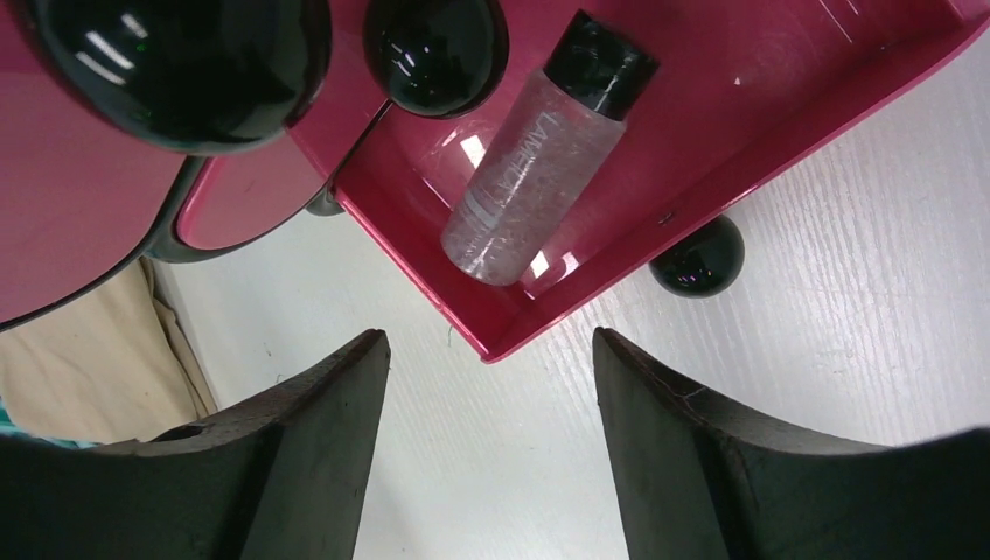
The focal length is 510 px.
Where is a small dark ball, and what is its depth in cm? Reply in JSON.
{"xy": [698, 258], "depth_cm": 16.5}
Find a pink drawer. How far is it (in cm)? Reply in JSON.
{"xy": [817, 105], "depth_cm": 15.3}
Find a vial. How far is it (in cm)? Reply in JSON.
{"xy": [530, 158], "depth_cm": 13.8}
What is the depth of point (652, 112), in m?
0.180
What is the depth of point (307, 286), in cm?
27.7
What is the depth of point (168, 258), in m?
0.134
